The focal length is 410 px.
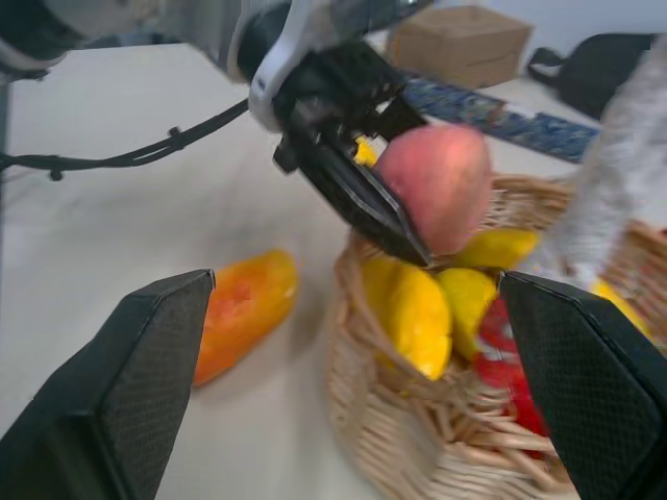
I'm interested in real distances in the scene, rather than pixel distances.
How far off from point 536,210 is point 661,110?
209 mm

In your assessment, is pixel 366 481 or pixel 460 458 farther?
pixel 366 481

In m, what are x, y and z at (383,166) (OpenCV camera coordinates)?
(0.024, -0.036, 0.178)

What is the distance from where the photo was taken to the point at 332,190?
0.176 m

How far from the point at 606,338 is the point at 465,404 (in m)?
0.079

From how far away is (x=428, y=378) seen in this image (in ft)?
0.517

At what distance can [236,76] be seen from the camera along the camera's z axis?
0.214 metres

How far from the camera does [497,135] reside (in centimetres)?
53.6

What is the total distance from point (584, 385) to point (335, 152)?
13.0cm

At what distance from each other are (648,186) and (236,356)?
0.216 metres

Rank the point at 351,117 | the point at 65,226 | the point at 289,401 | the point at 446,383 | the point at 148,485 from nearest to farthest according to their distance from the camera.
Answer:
the point at 148,485 → the point at 446,383 → the point at 351,117 → the point at 289,401 → the point at 65,226

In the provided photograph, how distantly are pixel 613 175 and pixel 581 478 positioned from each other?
63mm

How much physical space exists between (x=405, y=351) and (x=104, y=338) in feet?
0.609

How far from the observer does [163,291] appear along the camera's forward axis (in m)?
0.076

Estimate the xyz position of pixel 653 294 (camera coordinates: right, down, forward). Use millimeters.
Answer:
(196, 27, 243)

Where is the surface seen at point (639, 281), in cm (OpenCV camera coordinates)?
(19.3, 2.0, 25.1)

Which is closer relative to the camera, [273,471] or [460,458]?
[460,458]

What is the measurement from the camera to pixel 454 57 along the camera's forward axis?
22.41 inches

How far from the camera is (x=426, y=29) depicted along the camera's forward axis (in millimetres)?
576

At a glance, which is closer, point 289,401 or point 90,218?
point 289,401

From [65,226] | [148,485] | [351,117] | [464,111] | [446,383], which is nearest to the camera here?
[148,485]

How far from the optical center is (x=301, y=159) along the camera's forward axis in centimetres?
18.1

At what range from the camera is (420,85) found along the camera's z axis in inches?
22.22
